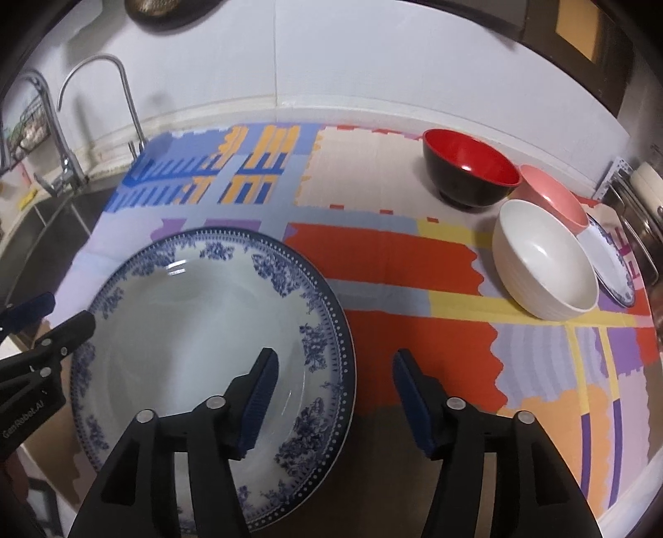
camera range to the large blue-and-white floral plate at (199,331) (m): 0.156
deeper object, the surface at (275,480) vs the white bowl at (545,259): white bowl at (545,259)
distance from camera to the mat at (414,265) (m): 0.211
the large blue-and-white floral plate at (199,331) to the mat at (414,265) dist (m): 0.177
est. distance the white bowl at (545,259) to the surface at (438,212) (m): 0.134
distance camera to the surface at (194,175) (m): 0.281
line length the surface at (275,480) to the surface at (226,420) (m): 0.065
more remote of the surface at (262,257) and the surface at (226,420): surface at (262,257)
